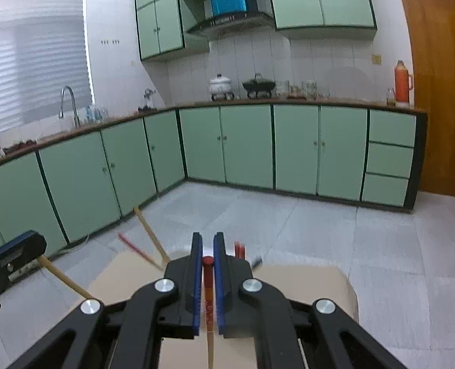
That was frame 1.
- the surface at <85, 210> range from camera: 5 feet.
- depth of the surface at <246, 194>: 7 feet.
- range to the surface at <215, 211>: 6 feet.
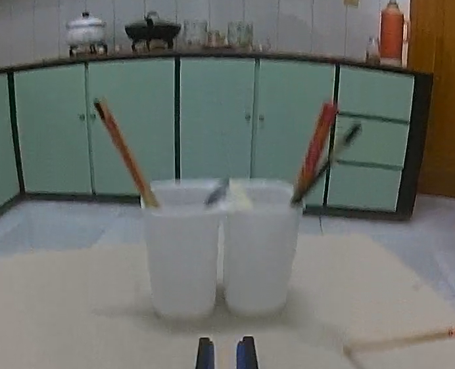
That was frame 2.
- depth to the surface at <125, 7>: 7 feet.
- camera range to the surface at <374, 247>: 2 feet.
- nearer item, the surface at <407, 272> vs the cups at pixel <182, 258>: The cups at pixel <182, 258>.
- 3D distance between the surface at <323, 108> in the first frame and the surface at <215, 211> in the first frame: 4 feet.
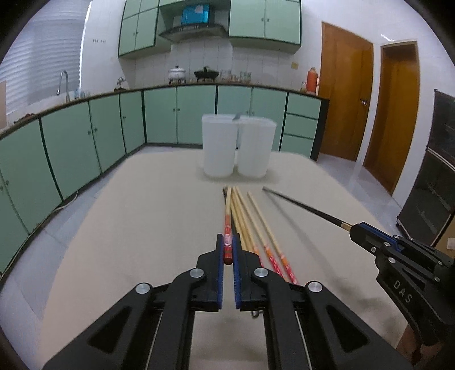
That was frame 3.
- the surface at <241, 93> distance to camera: 5 feet.
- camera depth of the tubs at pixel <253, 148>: 1 foot.
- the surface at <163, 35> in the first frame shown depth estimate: 7 feet.
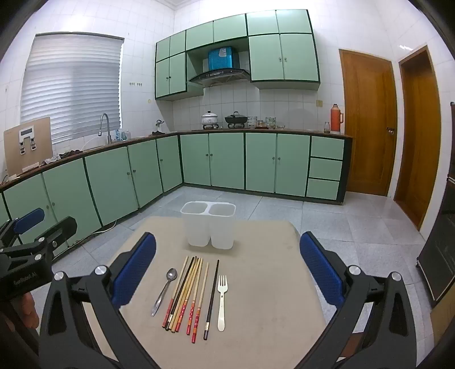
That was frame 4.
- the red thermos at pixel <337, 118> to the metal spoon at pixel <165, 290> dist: 7 feet.
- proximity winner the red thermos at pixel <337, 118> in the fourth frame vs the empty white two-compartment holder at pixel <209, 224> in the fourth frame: The empty white two-compartment holder.
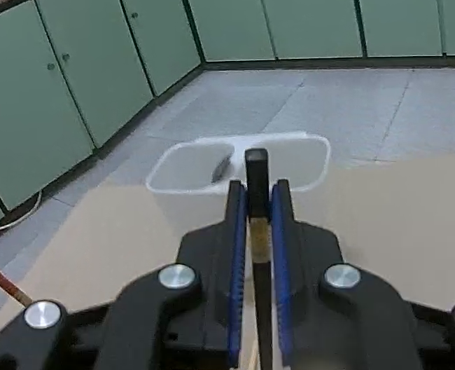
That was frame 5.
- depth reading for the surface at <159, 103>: 7 feet.
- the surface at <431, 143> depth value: 4 feet.
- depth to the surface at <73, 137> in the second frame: 7 feet.
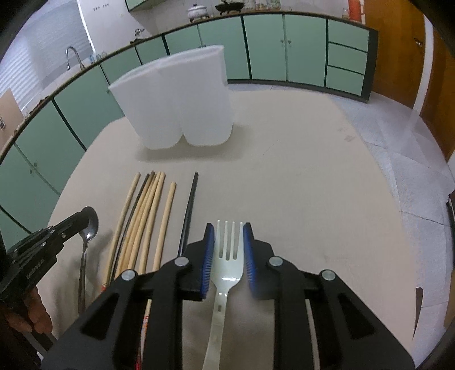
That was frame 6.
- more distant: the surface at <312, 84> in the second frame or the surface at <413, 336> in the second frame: The surface at <312, 84> in the second frame.
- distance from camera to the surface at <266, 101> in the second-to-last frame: 6 feet.
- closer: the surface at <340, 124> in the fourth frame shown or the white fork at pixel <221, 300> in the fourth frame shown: The white fork at pixel <221, 300> in the fourth frame shown.
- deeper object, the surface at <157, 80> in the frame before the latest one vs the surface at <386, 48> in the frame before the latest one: The surface at <157, 80> in the frame before the latest one.
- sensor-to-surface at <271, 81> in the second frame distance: 6 feet.
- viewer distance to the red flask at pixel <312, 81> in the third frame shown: 5 feet.
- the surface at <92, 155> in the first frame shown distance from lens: 5 feet.
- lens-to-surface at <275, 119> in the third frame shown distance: 5 feet.
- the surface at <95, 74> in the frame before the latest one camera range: 6 feet.
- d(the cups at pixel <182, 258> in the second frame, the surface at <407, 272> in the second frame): 1 foot.
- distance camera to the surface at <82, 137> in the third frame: 3 feet.
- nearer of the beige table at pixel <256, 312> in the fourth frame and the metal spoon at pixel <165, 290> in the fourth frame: The beige table.
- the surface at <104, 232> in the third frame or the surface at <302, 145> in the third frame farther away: The surface at <302, 145> in the third frame.
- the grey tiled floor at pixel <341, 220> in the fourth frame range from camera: 5 feet.
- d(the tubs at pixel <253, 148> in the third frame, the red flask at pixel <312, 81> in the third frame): 6 feet.
